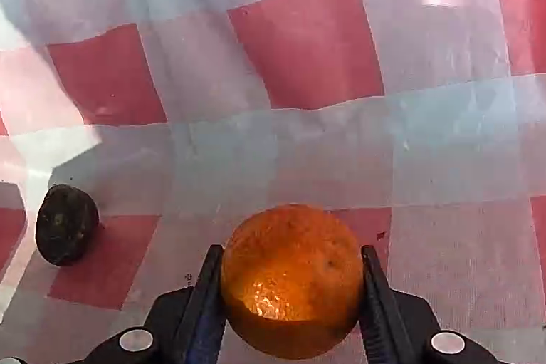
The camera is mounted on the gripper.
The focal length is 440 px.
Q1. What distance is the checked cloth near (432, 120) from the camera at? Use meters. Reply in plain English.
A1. I'd say 0.197 meters.

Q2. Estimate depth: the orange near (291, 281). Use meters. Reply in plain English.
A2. 0.098 meters from the camera.

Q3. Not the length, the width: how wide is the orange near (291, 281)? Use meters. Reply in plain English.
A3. That'd be about 0.035 meters.

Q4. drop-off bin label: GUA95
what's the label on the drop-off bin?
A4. GUA95

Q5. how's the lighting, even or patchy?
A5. patchy, bright sun with shadows

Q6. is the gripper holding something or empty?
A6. It's holding something between its two fingers.

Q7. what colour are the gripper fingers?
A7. mostly black

